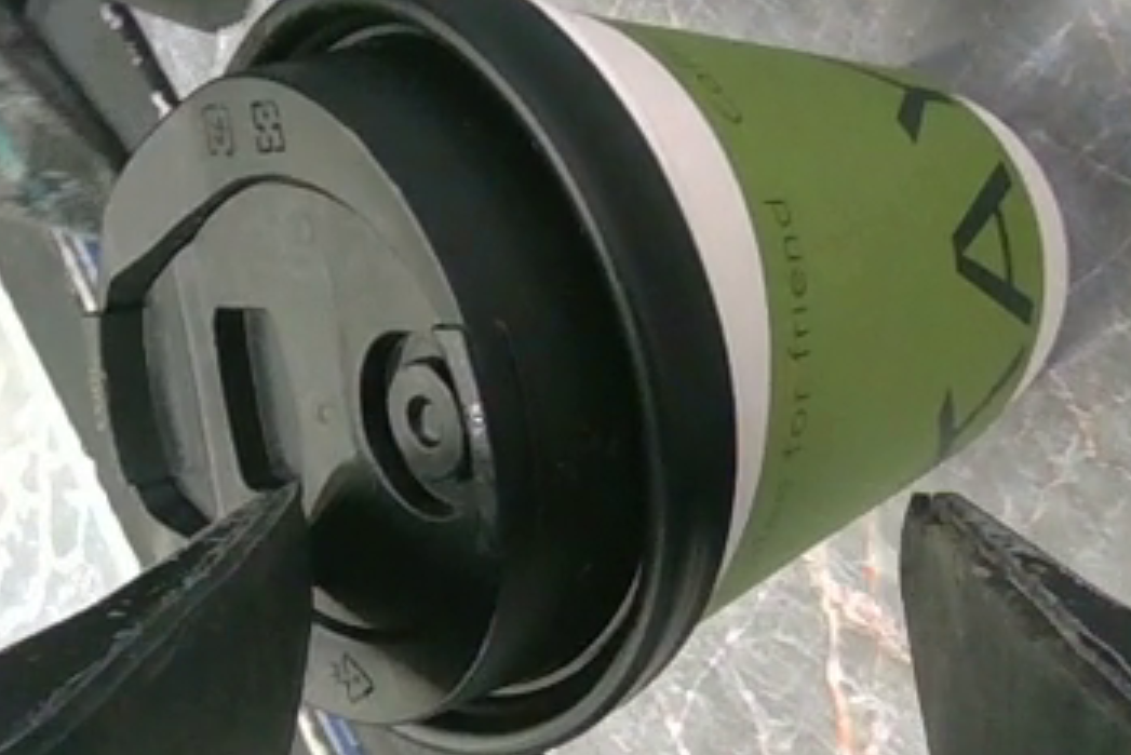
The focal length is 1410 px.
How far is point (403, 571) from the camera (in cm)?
14.0
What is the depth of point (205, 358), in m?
0.155
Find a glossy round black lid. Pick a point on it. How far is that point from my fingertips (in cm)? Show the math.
Where the fingertips would meet: at (606, 522), depth ≈ 15.0 cm
Glossy round black lid: at (367, 351), depth ≈ 13.7 cm
Ahead = object depth - fingertip depth = 13.7 - 15.0 = -1.3 cm
Right of the fingertips ≈ -2.3 cm
Down from the fingertips ≈ -1.8 cm
Straight-line distance = √(ahead² + right² + down²) = √((-1.3)² + (-2.3)² + (-1.8)²) = 3.2 cm
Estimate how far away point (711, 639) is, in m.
0.282
